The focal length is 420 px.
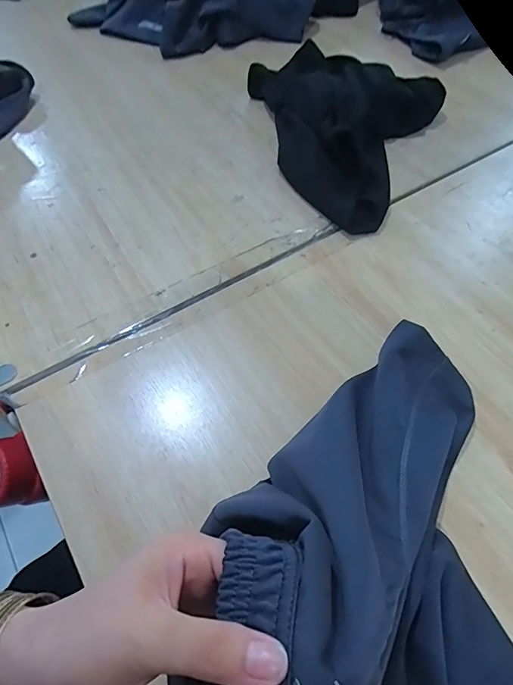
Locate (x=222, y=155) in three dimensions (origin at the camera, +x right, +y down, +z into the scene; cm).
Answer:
(-5.0, -27.3, 61.8)

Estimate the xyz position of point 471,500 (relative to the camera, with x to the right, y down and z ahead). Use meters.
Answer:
(0.185, 0.136, 0.363)

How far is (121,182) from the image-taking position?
59.1cm

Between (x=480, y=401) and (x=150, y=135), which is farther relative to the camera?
(x=150, y=135)

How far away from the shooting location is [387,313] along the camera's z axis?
1.546ft

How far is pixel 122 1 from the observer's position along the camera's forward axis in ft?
2.635

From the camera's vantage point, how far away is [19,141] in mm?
629

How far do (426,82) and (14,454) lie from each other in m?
0.784

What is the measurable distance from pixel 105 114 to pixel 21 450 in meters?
0.527

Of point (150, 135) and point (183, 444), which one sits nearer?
point (183, 444)

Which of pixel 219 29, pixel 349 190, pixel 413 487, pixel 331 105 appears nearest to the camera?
pixel 413 487

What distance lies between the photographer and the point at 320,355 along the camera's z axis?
43.3cm

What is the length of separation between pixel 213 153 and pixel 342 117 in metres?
0.189

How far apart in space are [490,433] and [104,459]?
35.9cm

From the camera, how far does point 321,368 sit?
426 mm

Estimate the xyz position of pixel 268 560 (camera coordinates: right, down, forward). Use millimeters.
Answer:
(6, 98, 189)

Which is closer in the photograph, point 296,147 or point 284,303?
point 284,303

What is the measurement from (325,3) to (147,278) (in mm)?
759

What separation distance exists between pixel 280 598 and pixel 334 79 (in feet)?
2.236

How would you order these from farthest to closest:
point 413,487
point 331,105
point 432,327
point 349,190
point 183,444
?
point 331,105, point 349,190, point 432,327, point 183,444, point 413,487

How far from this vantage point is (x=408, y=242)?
529mm

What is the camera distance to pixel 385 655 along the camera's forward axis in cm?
26.3

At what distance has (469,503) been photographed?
0.362 meters
